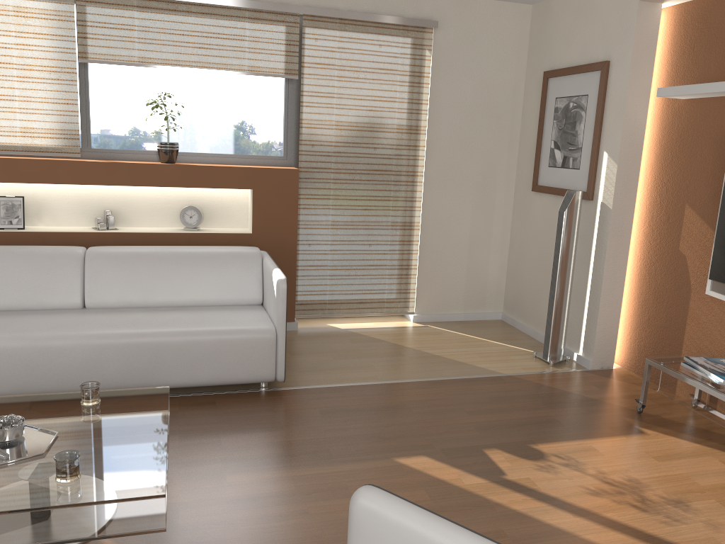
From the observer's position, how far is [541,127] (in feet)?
15.4

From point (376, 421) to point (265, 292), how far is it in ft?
3.72

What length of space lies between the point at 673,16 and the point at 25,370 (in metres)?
4.16

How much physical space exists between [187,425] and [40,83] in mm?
2475

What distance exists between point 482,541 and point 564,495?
160 cm

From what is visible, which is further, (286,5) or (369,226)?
(369,226)

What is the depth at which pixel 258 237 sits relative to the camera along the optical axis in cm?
453

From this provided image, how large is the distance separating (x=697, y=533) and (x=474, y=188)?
3126 mm

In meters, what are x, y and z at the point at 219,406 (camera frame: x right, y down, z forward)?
(-0.76, 0.71, 3.33)

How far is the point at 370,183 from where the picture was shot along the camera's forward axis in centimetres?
476

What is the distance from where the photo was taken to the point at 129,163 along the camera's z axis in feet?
13.7

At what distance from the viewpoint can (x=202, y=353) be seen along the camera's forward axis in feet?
11.0

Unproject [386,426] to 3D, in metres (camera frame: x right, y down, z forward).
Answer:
(0.12, 0.78, 3.19)

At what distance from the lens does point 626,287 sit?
4220 mm

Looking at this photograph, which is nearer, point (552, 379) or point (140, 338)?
point (140, 338)

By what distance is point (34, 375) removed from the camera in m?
3.15

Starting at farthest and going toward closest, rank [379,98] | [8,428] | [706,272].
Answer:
[379,98] > [706,272] > [8,428]

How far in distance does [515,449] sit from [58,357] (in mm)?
2310

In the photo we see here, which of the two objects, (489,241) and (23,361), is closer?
(23,361)

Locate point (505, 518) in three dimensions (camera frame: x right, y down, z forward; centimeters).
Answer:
(55, 96, 244)

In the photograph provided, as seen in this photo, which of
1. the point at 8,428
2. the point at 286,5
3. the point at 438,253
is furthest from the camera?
the point at 438,253

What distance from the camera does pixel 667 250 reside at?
12.7 feet

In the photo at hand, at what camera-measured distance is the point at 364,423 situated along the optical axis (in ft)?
10.5
